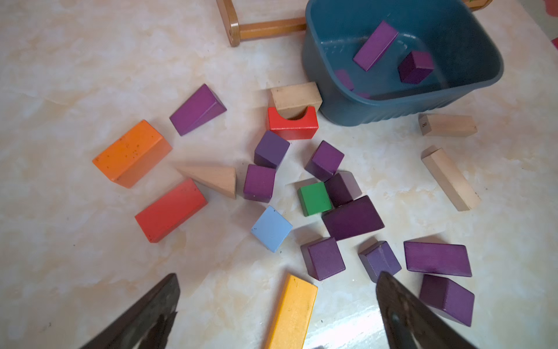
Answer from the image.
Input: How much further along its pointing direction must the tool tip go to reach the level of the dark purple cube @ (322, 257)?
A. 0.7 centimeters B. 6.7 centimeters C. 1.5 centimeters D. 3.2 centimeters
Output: B.
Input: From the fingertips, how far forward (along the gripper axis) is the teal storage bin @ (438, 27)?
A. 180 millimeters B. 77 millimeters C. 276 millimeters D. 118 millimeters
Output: C.
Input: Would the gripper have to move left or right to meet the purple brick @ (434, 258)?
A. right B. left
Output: A.
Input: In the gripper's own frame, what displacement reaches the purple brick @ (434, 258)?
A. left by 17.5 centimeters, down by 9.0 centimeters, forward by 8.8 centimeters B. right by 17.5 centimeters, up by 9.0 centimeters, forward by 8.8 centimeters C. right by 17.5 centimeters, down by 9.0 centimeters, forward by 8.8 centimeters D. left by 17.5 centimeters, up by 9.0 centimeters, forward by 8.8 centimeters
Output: C.
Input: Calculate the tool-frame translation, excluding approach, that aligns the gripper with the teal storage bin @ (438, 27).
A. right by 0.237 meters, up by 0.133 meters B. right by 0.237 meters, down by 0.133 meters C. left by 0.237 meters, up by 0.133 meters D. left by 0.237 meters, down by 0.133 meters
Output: A.
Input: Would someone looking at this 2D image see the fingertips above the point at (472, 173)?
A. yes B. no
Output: B.
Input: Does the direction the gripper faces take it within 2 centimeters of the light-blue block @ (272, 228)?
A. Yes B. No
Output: B.
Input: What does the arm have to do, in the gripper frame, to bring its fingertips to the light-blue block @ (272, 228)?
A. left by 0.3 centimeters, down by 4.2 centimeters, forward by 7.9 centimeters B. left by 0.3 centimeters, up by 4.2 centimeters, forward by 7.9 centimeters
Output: A.
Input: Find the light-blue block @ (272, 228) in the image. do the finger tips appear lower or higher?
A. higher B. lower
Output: B.
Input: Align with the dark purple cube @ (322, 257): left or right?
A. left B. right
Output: B.
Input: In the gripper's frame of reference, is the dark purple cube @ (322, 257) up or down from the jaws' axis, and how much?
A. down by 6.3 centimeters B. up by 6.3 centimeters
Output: A.
